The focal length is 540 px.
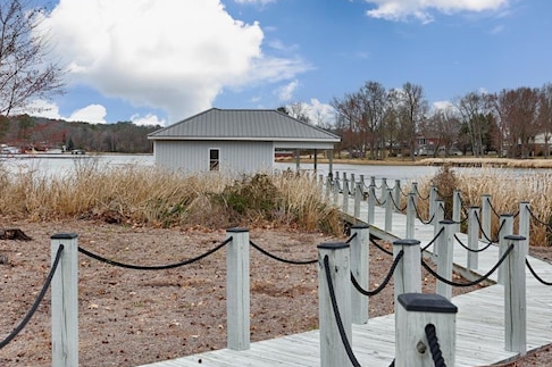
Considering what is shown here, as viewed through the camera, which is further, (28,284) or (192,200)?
(192,200)

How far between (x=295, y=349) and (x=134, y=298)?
289cm

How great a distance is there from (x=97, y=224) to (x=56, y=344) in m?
9.07

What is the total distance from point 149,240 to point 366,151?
224 feet

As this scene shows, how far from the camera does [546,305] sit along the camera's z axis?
6.07 m

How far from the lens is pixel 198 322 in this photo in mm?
5631

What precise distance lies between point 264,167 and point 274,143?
9.47 feet

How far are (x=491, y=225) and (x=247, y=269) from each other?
842 cm

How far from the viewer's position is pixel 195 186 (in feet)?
47.9

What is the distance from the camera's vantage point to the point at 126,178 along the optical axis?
14.3 metres

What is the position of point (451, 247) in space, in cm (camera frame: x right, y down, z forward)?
(191, 69, 592)

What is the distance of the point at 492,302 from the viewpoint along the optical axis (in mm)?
6079

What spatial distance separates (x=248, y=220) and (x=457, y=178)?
19.8 ft

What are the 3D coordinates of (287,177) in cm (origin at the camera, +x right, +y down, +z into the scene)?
(34, -16, 1538)

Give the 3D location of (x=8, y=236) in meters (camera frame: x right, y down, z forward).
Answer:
(-4.92, 0.98, 9.90)

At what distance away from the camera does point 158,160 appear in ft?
78.7

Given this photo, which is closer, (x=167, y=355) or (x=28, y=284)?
(x=167, y=355)

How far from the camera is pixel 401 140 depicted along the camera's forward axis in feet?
221

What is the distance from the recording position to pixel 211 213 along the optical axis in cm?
1254

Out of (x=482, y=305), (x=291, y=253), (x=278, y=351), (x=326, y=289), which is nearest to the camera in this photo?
(x=326, y=289)

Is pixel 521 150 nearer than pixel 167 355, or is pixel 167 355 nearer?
pixel 167 355

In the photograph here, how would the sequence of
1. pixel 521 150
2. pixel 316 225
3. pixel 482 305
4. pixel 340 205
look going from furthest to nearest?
pixel 521 150 → pixel 340 205 → pixel 316 225 → pixel 482 305

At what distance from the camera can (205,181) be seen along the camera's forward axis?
15.3m
